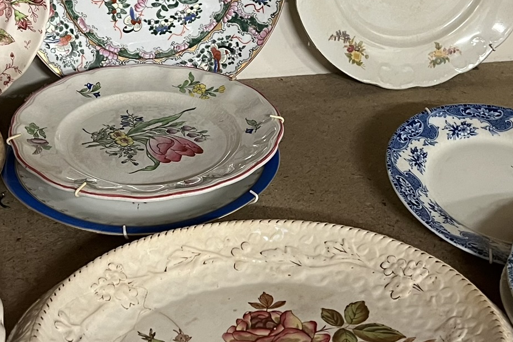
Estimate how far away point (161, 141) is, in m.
0.885
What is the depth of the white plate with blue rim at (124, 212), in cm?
80.2
